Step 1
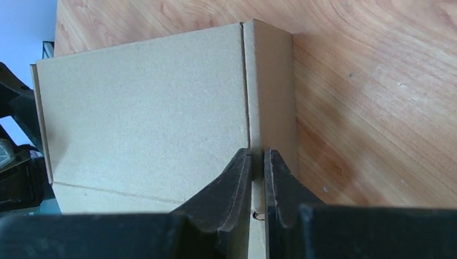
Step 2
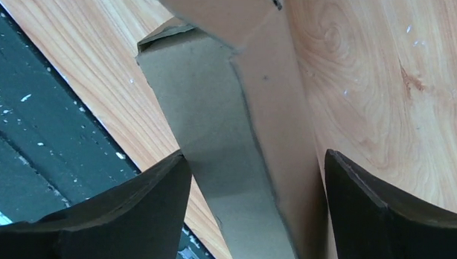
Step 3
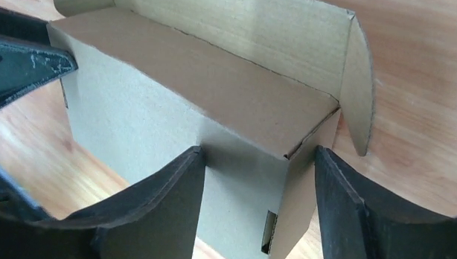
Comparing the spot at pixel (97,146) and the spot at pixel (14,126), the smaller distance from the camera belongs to the spot at pixel (97,146).
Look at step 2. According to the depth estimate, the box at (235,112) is 10.7 centimeters from the camera.
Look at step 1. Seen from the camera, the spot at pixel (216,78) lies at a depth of 15.3 centimeters.
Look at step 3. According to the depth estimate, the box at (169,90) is 15.1 centimeters from the camera.
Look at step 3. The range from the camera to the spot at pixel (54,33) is 20.4 centimeters.
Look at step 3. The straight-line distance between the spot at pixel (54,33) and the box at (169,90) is 10.4 centimeters.
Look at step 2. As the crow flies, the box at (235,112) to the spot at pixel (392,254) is 6.1 centimeters.
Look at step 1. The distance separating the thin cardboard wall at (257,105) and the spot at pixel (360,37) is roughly 6.1 centimeters.
